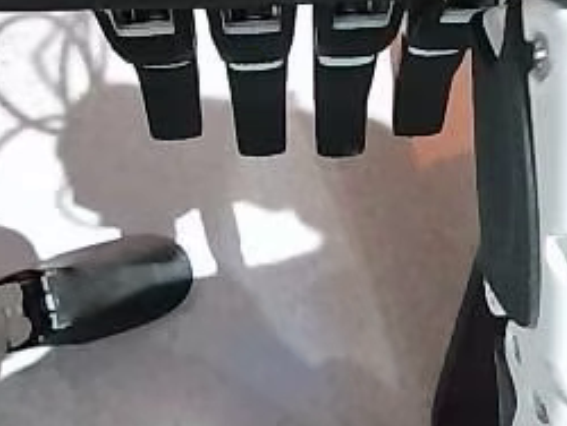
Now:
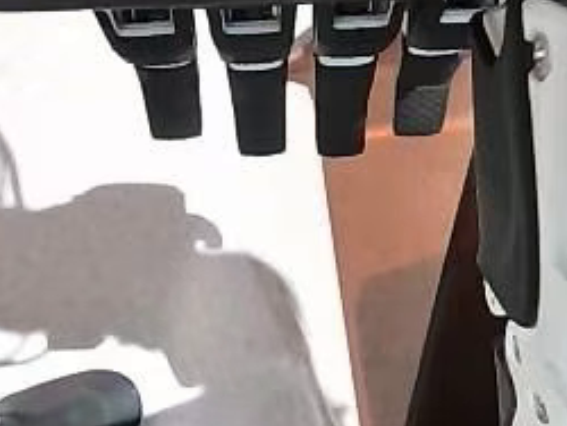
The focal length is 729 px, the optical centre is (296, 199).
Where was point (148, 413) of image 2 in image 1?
[198, 279]
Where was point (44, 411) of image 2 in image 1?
[96, 268]
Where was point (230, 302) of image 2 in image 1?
[286, 175]
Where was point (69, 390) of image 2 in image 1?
[122, 251]
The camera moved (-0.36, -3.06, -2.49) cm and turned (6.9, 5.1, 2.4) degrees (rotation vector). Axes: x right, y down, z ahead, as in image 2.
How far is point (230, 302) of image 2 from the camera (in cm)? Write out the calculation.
Match in image 1: (286, 175)
Lens distortion: small
Corrected for the turn = (286, 175) rotated by (-6.9, -5.1, -2.4) degrees = (221, 265)
Parallax in y = 265 - 302 = -37 px
Pixels from centre = 265 - 199 = 66 px
Depth = (focal length * move down - pixels from centre * move ahead) / parallax = (729 * (-3.06) - 66 * (-2.49)) / (-37) = (-2230.74 - (-164.34)) / (-37) = -2066.4 / (-37) = 55.8 cm
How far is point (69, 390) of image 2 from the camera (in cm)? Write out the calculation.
Match in image 1: (122, 251)
Lens distortion: small
Corrected for the turn = (122, 251) rotated by (-6.9, -5.1, -2.4) degrees = (52, 352)
Parallax in y = 352 - 390 = -38 px
Pixels from centre = 352 - 199 = 153 px
Depth = (focal length * move down - pixels from centre * move ahead) / parallax = (729 * (-3.06) - 153 * (-2.49)) / (-38) = (-2230.74 - (-380.97)) / (-38) = -1849.77 / (-38) = 48.7 cm
